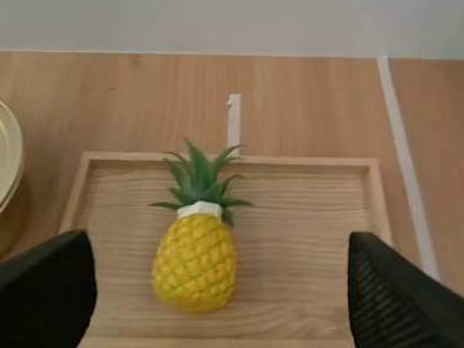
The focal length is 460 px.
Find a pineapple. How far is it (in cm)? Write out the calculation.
Pixel: (194, 262)
Opposite edges: (180, 309), (210, 161)
Size in pixels = sqrt((210 - 180)^2 + (309 - 161)^2) = 151 px
Real size ≈ 10.8 cm
Distance = focal length * real size / size in pixels = 460 * 10.8 / 151 = 32.9 cm
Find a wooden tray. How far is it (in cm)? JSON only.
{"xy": [287, 307], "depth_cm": 34.1}
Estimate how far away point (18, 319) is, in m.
0.083
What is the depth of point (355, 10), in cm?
46.4
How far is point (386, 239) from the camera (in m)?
0.359
